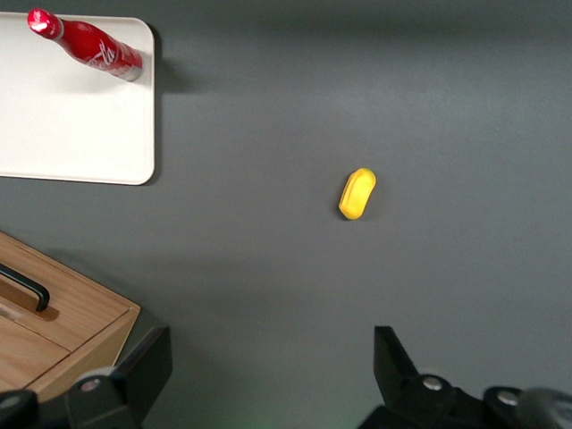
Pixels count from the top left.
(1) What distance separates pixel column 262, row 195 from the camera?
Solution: 58.3 cm, roughly.
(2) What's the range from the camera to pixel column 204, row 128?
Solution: 57.1 cm.
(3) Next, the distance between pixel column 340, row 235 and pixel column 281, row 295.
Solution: That's roughly 15.0 cm.
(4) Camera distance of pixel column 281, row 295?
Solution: 60.9 cm from the camera.
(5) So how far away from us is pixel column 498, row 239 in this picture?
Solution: Roughly 57.6 cm.
